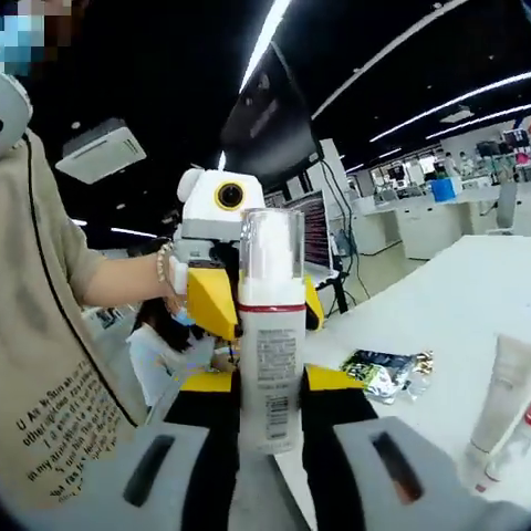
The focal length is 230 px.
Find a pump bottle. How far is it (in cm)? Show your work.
Location: (271, 364)
Opposite edges: (242, 331), (305, 331)
Apparent span = 305 - 242 = 63 px
Real span ≈ 2.7 cm
Distance from the camera = focal length · real span / apparent span = 230 · 2.7 / 63 = 9.9 cm
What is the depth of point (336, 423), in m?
0.060
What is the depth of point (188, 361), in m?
0.653
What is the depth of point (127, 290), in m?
0.301
